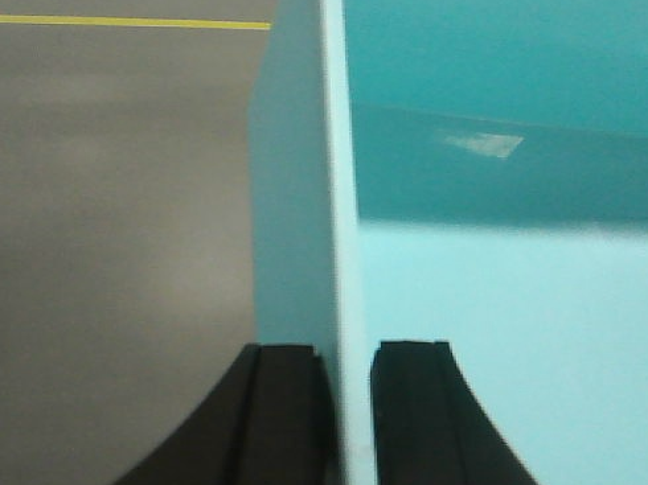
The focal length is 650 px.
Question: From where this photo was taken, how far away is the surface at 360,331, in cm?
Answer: about 11.9 cm

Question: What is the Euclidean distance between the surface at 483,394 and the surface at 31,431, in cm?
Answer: about 114.1 cm

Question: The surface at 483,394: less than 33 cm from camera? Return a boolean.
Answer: true

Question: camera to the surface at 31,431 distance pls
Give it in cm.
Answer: about 118.3 cm

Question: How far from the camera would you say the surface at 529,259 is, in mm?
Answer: about 245 mm

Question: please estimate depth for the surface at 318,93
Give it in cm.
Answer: about 14.4 cm

